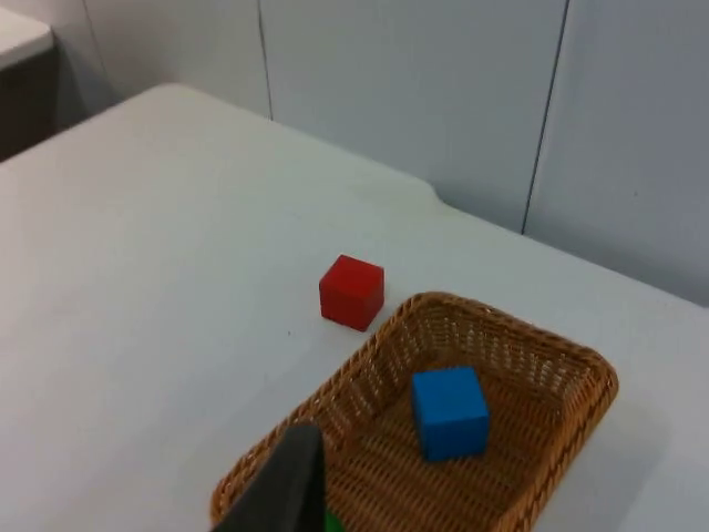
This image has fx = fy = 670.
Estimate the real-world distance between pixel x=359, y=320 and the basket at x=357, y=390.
Around 11 centimeters, point to point.
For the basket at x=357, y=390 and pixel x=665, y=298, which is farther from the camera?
I think pixel x=665, y=298.
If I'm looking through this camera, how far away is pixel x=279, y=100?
Depth: 94 centimeters.
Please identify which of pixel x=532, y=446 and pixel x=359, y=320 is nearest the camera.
Pixel x=532, y=446, it seems.
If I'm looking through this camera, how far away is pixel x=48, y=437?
Somewhere near 58 centimeters.
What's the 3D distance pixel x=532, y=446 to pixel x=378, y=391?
They're about 13 centimeters apart.
